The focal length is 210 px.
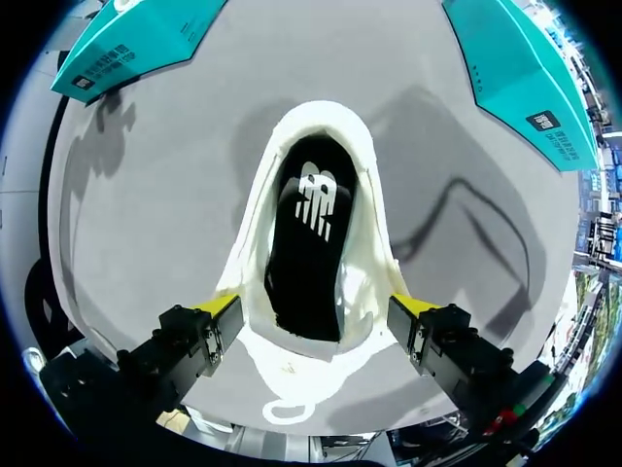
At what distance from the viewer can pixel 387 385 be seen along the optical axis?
0.736ft

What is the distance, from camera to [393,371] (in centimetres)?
22.2

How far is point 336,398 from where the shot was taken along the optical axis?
22.4 centimetres

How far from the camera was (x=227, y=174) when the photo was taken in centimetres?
19.8

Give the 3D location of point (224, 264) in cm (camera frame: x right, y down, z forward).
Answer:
(-9.8, 4.3, 20.6)

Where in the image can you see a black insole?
(306, 233)

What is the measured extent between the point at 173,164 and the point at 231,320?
201 millimetres

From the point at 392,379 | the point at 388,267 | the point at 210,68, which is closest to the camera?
the point at 388,267

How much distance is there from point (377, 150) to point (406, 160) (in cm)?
3.4

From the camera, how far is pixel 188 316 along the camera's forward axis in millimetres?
68

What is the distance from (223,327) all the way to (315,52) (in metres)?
0.280

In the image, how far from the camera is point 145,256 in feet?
0.668

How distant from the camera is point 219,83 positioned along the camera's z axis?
187mm

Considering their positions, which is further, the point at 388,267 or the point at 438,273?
the point at 438,273

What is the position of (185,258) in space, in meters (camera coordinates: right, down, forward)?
(-0.152, 0.039, 0.205)

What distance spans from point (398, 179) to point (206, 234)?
0.214 meters

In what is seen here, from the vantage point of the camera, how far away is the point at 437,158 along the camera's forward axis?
0.649 feet

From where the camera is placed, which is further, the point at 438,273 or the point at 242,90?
the point at 438,273
